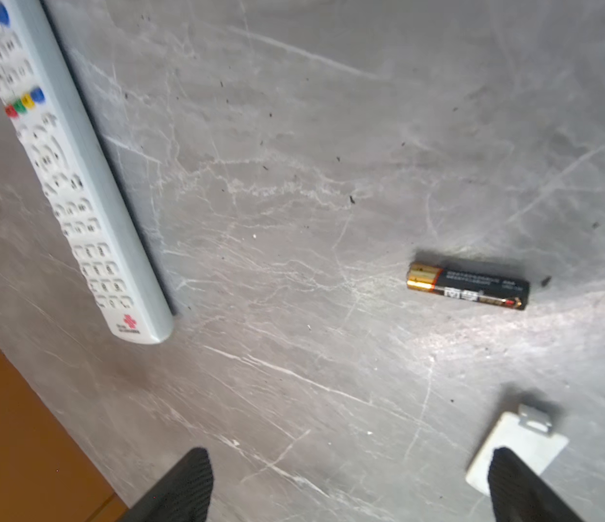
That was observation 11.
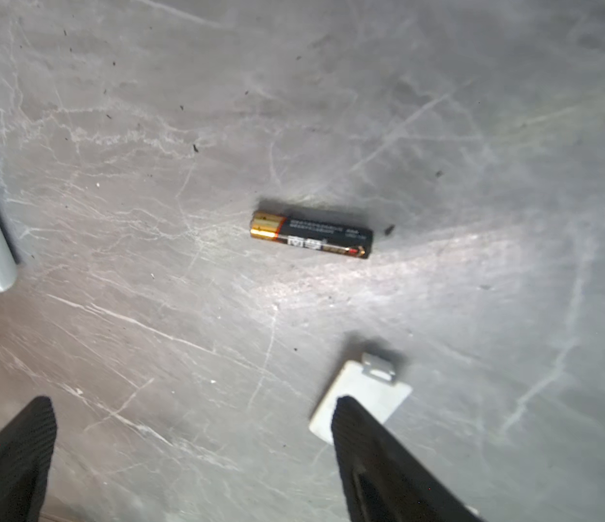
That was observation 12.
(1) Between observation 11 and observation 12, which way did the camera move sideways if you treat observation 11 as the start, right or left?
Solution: Right
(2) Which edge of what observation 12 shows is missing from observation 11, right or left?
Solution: Right
